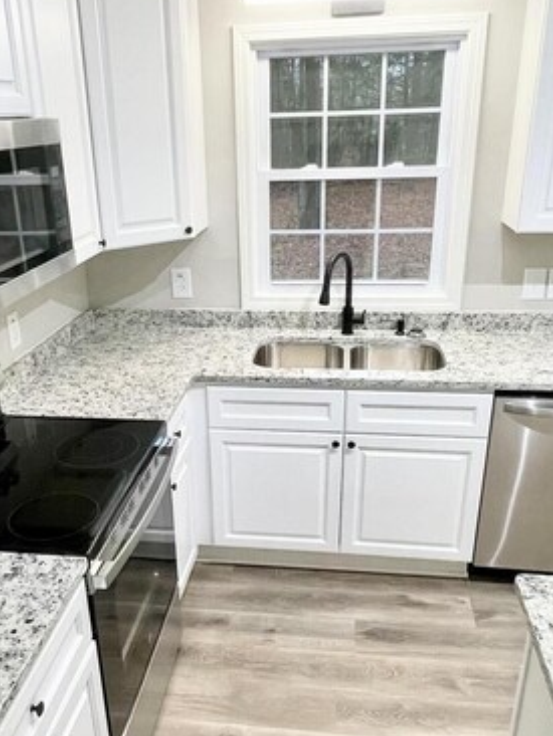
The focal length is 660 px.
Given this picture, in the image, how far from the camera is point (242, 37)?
9.31 feet

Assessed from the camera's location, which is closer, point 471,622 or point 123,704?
point 123,704

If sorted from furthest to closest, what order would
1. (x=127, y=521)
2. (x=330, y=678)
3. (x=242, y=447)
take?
(x=242, y=447) → (x=330, y=678) → (x=127, y=521)

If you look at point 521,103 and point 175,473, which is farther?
point 521,103

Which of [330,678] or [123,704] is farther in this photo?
[330,678]

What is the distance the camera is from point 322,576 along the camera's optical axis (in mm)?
2832

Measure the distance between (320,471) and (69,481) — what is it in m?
1.20

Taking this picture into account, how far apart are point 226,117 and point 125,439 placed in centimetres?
162

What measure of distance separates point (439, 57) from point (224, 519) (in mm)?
2109

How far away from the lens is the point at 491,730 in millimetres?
2061

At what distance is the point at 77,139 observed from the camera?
234 cm

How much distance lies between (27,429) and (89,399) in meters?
0.28

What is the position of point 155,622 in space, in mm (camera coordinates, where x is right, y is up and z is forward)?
(-386, -816, 1997)

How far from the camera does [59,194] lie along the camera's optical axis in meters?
2.04

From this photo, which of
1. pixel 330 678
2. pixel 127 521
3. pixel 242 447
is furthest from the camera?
pixel 242 447

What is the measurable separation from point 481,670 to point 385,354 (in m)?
1.37

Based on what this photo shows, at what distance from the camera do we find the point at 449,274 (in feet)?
9.92

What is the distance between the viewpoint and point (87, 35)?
7.85 ft

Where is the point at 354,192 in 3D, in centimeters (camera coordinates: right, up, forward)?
(34, 76, 307)

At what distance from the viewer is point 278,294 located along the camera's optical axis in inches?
124

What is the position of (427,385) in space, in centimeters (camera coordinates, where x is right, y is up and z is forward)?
(55, -9, 252)

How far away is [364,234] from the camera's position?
3095mm

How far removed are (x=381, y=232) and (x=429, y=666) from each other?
1845 millimetres
